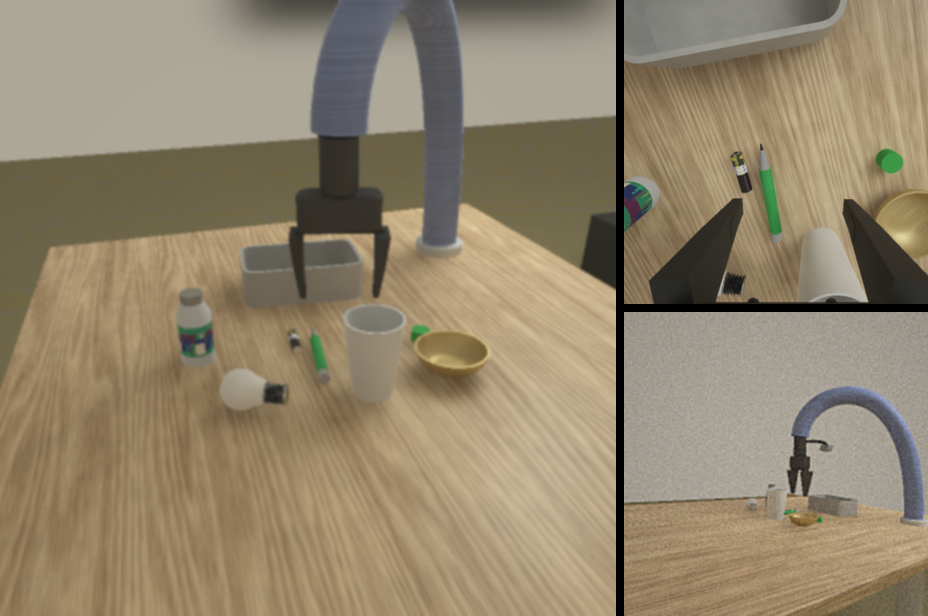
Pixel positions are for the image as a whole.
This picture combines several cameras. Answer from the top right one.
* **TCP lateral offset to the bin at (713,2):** 8.2 centimeters to the left
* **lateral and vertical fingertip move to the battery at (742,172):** 6.2 centimeters to the left and 0.3 centimeters up
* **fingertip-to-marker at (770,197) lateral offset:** 2.8 centimeters to the left
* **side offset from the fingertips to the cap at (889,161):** 11.2 centimeters to the right
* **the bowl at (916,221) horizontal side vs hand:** Right
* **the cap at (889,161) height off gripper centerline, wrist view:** 1.7 centimeters up
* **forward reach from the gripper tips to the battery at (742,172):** 6.5 centimeters
